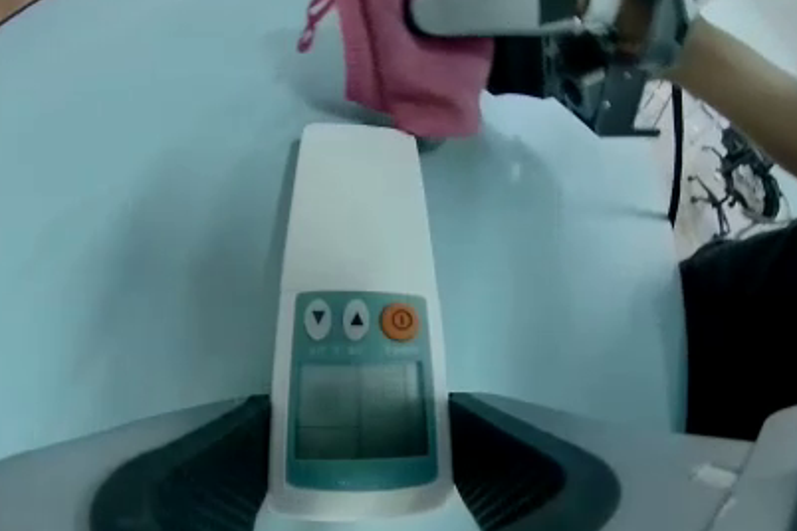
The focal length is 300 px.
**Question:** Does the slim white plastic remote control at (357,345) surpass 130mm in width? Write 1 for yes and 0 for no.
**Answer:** 0

